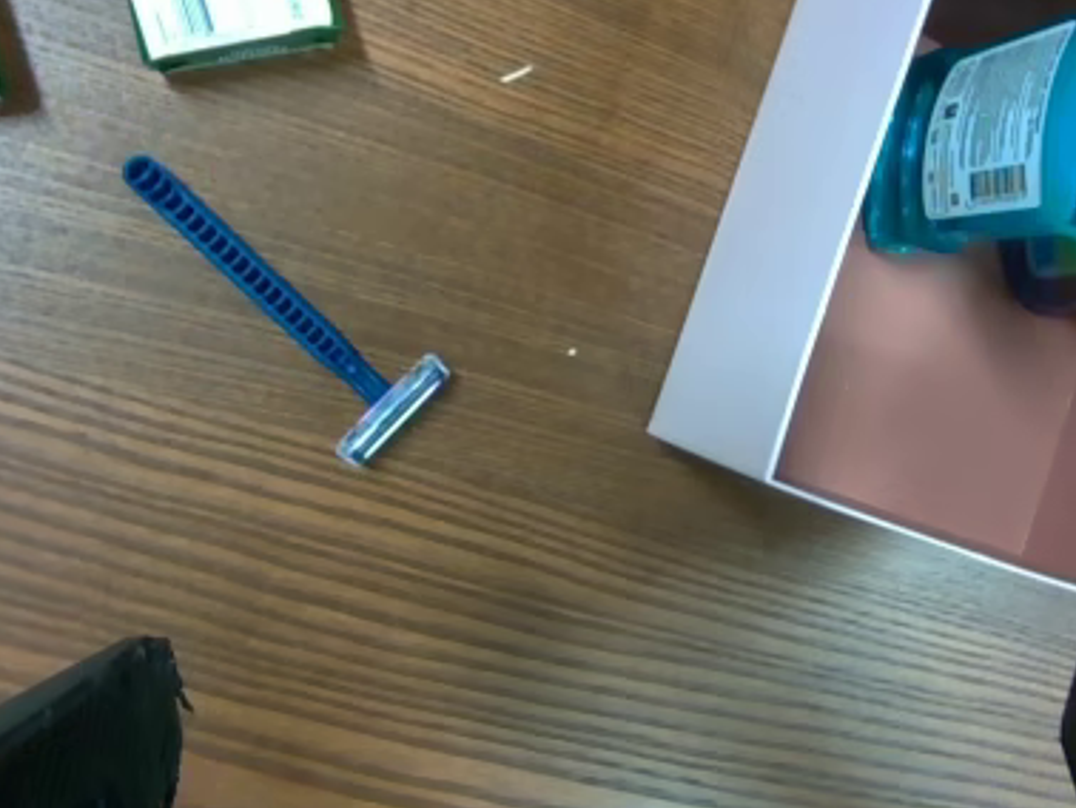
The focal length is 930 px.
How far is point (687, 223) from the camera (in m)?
0.342
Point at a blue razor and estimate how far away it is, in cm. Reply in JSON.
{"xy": [394, 399], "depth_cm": 30.0}
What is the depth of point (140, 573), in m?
0.289
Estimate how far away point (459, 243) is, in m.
0.315
